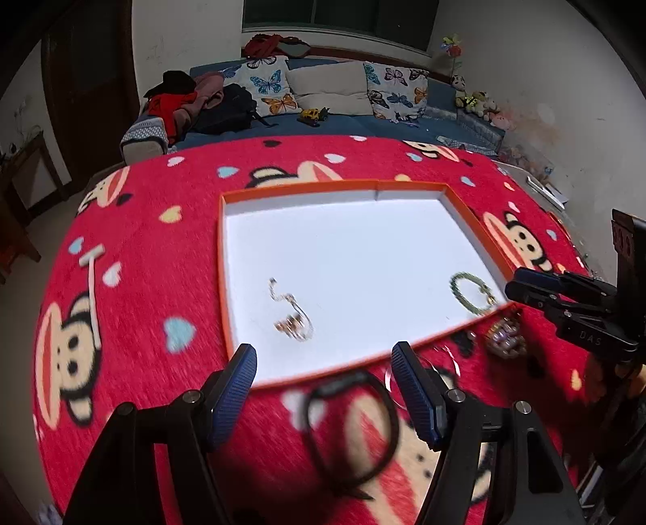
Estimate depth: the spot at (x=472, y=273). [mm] 256 mm
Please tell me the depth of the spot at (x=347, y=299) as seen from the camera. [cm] 21.7 cm
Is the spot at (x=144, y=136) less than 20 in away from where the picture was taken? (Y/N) N
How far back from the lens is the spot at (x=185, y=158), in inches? 13.0 in
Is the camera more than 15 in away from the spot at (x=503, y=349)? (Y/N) N
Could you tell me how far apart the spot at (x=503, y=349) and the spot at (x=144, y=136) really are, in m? 1.336 m
